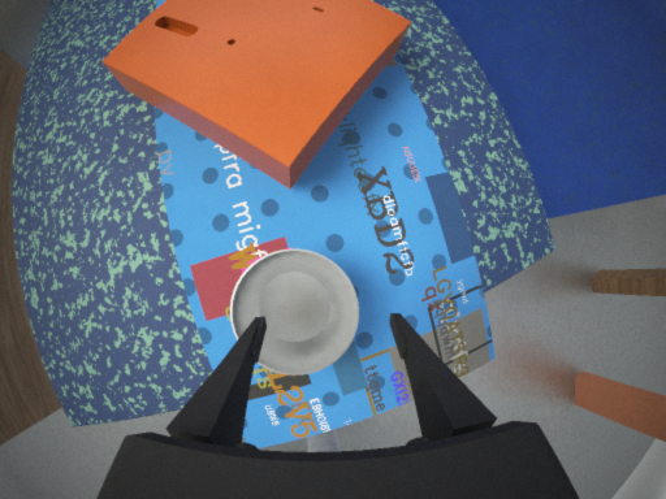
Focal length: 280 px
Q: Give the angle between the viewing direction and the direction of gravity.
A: 8°
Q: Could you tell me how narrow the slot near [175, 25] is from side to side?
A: 14 millimeters
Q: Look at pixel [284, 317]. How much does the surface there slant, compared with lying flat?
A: 0°
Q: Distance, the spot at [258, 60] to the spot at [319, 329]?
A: 202 millimeters
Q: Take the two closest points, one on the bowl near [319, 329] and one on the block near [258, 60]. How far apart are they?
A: 48 millimeters
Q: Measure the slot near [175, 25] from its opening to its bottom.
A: 15 millimeters
